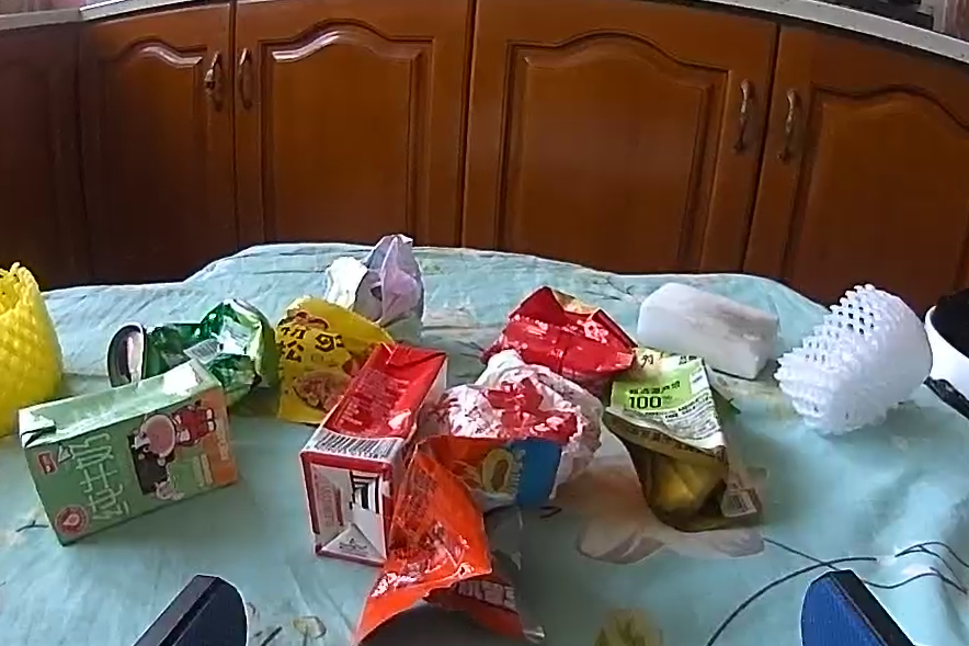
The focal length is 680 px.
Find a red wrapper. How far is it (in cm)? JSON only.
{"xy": [560, 333], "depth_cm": 33.4}
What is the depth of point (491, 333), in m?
0.417
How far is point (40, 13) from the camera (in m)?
0.956
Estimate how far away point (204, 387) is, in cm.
24.1
